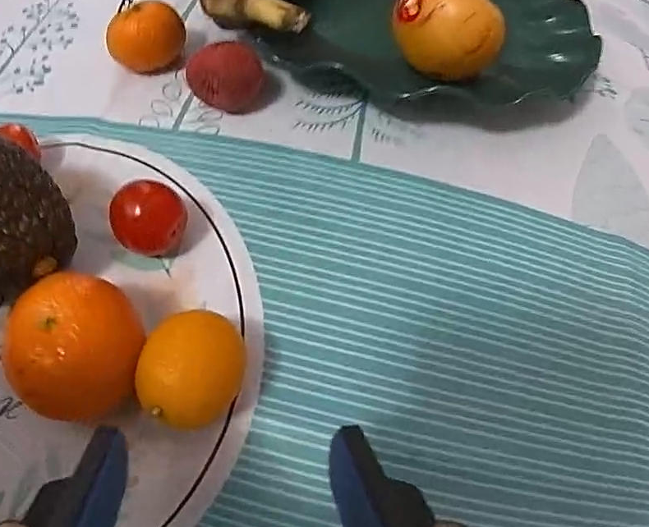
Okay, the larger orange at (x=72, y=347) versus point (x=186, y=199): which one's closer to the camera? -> That would be the larger orange at (x=72, y=347).
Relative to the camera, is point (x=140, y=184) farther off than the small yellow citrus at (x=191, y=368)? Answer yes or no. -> Yes.
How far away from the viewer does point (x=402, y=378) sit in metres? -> I'd estimate 0.16 metres.
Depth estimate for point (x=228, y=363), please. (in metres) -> Approximately 0.13 metres.
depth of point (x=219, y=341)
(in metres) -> That's 0.14 metres.
